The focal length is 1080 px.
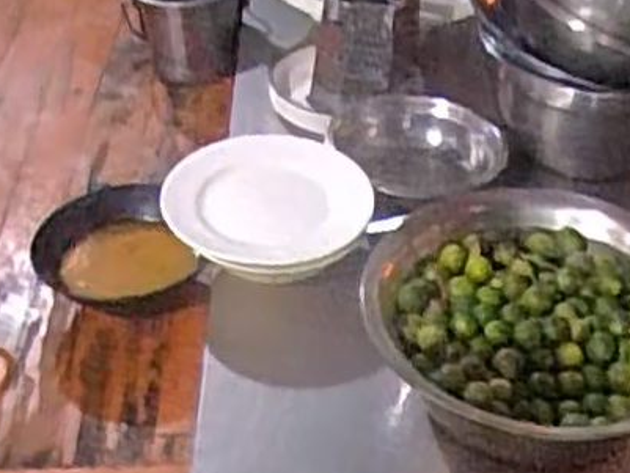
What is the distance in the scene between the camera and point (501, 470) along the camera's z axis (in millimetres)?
821

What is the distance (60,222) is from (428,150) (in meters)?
0.384

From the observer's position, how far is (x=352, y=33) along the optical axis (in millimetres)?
1163

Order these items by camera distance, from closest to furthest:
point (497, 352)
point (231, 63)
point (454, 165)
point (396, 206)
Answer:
point (497, 352)
point (396, 206)
point (454, 165)
point (231, 63)

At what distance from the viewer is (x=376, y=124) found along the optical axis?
1.148m

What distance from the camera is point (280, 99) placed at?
3.926ft

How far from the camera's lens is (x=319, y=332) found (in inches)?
38.98

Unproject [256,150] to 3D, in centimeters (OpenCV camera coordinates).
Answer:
(-5.5, -8.2, 103.2)

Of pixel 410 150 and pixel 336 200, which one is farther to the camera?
pixel 410 150

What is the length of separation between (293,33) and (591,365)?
26.72 inches

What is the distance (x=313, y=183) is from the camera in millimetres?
1006

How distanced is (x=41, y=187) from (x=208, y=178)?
30.5 centimetres

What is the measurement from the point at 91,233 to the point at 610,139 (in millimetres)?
517

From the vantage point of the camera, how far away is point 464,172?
1125 mm

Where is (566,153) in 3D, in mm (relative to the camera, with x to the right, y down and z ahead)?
(251, -83, 1061)

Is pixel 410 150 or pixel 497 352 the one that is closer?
pixel 497 352

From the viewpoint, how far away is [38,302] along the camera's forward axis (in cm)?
106.0

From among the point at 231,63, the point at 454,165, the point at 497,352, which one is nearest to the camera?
the point at 497,352

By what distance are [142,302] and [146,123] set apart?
0.346 m

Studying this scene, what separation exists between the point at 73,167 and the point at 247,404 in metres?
0.517

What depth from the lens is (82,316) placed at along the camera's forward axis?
3.416 ft

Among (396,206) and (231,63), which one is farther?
(231,63)

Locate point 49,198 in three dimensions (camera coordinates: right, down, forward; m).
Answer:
(-0.294, -0.043, 1.223)
